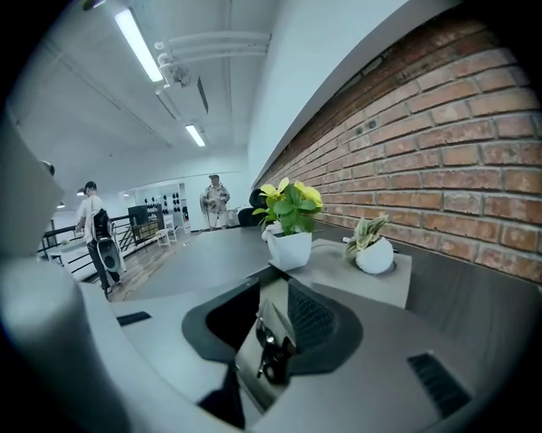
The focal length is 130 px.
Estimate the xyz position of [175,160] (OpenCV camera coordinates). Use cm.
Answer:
(-351.1, -204.8, 380.1)

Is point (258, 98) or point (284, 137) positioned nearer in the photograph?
point (284, 137)

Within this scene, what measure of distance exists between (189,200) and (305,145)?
15.416 feet

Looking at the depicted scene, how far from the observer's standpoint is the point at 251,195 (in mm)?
877

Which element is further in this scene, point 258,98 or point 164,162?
point 164,162

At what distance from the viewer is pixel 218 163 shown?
4.263 metres

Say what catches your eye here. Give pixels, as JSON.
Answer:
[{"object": "small succulent", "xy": [373, 250]}, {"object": "white pot", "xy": [290, 250]}]

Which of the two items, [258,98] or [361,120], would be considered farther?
[258,98]

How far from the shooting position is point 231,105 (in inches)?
83.22

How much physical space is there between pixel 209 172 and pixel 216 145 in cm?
102.3

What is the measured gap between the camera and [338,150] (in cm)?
55.7

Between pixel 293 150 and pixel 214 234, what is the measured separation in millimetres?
931

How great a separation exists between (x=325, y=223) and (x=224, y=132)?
13.134 feet

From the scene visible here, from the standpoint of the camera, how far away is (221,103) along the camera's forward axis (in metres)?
2.095

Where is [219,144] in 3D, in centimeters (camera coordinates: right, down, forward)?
(-184.5, -255.8, 399.5)

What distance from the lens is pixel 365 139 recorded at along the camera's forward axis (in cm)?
39.8

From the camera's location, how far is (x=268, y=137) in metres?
1.286

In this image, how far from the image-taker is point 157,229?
364.7cm
